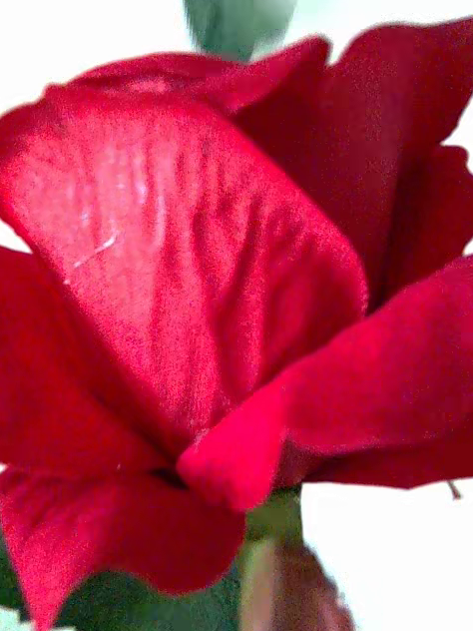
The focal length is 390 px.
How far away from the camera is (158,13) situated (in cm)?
16.0

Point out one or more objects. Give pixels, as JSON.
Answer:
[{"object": "red rose bloom", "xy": [227, 297]}]

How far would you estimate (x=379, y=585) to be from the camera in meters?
0.191

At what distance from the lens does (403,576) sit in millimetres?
191

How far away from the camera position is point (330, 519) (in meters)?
0.185

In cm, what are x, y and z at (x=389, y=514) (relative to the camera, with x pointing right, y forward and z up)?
(7.4, 18.8, -9.6)

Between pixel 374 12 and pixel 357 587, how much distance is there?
264 mm

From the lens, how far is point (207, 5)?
0.157 m

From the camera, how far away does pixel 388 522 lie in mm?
188

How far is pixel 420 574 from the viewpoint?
19.2cm

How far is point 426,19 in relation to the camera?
170 mm

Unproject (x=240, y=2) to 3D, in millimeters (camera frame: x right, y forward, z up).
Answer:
(2, 158, 127)
